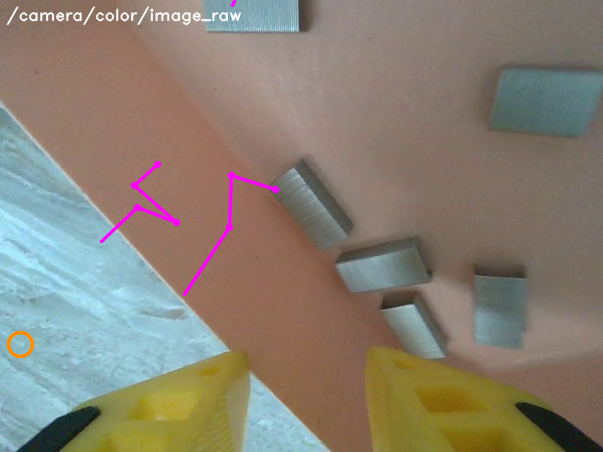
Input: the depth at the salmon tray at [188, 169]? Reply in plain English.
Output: From the lens, the salmon tray at [188, 169] is about 107mm away.
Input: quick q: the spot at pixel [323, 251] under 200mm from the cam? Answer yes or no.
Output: Yes
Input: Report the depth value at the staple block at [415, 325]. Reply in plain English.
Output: The estimated depth of the staple block at [415, 325] from the camera is 121mm.
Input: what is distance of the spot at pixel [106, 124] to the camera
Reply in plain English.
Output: The distance from the camera to the spot at pixel [106, 124] is 96mm.
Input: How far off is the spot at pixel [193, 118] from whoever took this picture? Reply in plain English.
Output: The photo places the spot at pixel [193, 118] at a depth of 112mm.
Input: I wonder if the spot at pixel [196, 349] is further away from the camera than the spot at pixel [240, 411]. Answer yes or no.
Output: Yes
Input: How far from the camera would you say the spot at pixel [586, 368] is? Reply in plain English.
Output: The distance between the lens and the spot at pixel [586, 368] is 110mm.
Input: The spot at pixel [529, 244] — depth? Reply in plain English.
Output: The camera is separated from the spot at pixel [529, 244] by 103mm.
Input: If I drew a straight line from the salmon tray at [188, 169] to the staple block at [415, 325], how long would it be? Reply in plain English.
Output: The distance of the salmon tray at [188, 169] from the staple block at [415, 325] is about 86mm.
